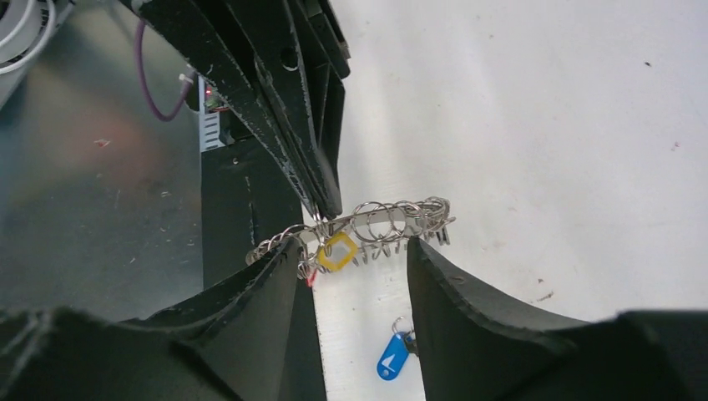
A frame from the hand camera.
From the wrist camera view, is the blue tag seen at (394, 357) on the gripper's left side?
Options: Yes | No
No
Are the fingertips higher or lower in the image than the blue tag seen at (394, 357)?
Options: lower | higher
higher
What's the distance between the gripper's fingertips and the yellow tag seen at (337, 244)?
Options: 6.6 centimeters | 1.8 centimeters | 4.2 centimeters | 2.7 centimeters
6.6 centimeters
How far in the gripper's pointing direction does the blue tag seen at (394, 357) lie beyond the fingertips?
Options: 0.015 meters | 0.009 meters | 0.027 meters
0.027 meters
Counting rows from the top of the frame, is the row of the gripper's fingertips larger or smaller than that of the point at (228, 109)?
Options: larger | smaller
larger
